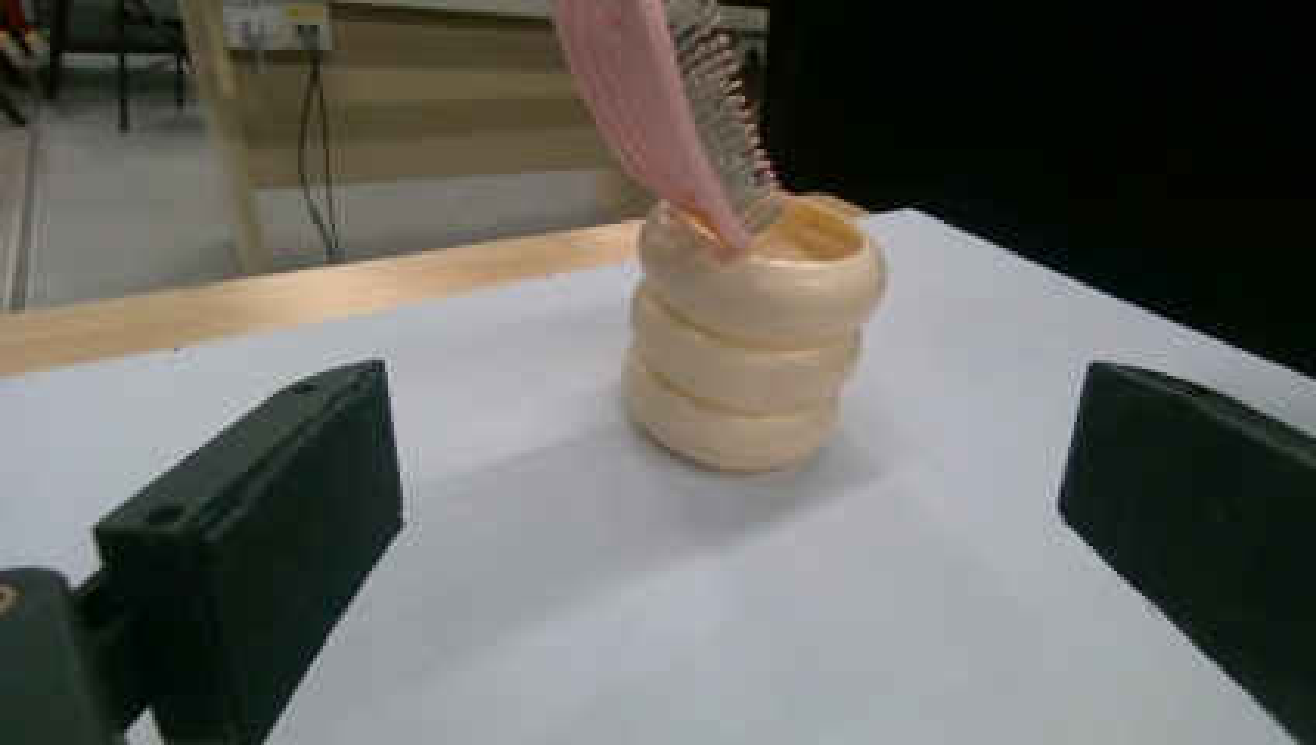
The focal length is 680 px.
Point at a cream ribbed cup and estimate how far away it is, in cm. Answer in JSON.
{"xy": [746, 318], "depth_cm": 24.8}
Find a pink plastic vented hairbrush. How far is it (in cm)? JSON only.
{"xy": [647, 48], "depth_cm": 18.6}
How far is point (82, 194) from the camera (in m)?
2.024
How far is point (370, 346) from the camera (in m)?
0.342
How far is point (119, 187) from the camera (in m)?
2.094
